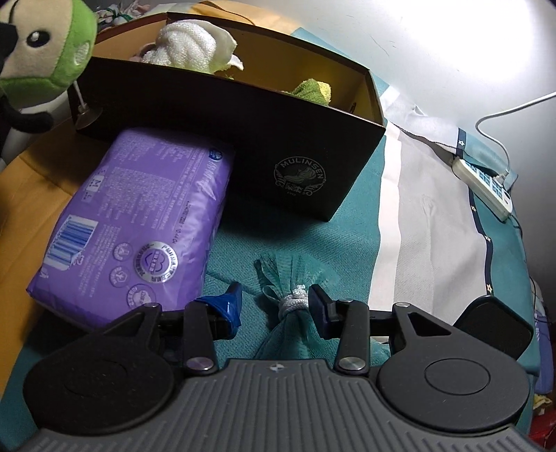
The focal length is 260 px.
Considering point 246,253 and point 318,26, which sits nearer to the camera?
point 246,253

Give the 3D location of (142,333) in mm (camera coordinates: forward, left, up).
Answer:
(66, 41, -33)

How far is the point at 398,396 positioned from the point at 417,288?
218mm

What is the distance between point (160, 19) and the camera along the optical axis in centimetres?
26.2

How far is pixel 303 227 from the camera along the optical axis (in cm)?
23.3

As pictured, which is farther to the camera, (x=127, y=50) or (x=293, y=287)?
(x=127, y=50)

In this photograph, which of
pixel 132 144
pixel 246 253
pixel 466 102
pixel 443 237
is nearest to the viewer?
pixel 132 144

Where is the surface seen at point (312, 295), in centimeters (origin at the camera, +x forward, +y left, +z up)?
(12.8, -1.7, -3.6)

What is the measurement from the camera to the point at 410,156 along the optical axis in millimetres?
375

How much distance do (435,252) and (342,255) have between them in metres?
0.133

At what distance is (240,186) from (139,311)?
16.2 centimetres

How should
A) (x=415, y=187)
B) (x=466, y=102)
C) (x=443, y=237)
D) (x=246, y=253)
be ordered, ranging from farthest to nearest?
(x=466, y=102), (x=415, y=187), (x=443, y=237), (x=246, y=253)

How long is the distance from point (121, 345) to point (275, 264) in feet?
0.479

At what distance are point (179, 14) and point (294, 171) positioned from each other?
0.321 m

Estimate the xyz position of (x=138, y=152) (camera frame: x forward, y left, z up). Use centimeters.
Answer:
(15.5, 9.5, 5.0)

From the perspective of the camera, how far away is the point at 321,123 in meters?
0.168

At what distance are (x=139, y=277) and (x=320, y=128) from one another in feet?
0.481

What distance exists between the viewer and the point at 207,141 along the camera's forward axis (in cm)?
17.9

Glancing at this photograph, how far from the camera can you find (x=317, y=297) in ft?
0.383

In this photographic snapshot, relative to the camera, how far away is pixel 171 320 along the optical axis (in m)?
0.083

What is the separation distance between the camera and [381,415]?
38mm

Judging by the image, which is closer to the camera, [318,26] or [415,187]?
[415,187]

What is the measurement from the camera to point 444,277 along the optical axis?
0.806 ft
